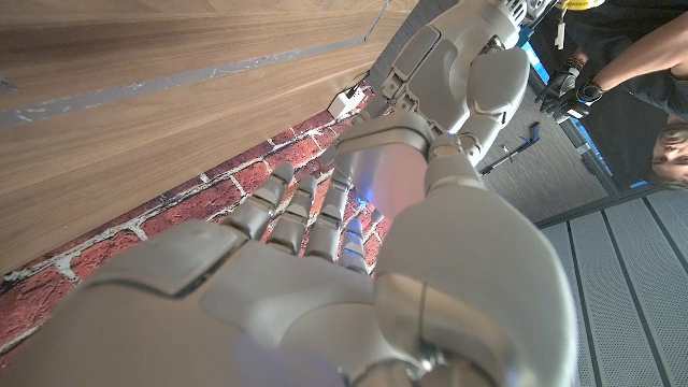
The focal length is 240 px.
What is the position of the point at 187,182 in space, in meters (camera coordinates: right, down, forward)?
(-0.337, -0.038, 0.500)

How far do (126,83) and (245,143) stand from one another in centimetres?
32.5

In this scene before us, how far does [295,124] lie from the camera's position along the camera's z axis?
2.370 ft

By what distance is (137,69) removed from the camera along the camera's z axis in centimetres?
24.3

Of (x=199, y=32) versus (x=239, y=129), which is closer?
(x=199, y=32)

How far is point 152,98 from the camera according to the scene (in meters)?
0.281

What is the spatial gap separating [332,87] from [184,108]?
468 mm

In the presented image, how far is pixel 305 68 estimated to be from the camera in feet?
1.650

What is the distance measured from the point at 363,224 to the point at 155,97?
1.790 feet

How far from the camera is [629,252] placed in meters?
1.317

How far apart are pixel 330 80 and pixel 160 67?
0.461 meters

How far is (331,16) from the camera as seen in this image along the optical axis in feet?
1.395

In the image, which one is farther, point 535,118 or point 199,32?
point 535,118

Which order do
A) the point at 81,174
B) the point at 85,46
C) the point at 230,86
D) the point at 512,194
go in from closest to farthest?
the point at 85,46, the point at 81,174, the point at 230,86, the point at 512,194

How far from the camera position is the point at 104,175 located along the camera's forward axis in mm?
321

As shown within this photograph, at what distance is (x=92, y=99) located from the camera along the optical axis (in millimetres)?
233

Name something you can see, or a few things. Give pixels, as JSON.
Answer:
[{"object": "person", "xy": [635, 97]}]

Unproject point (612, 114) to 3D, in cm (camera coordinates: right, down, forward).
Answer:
(149.7, -45.8, 135.4)
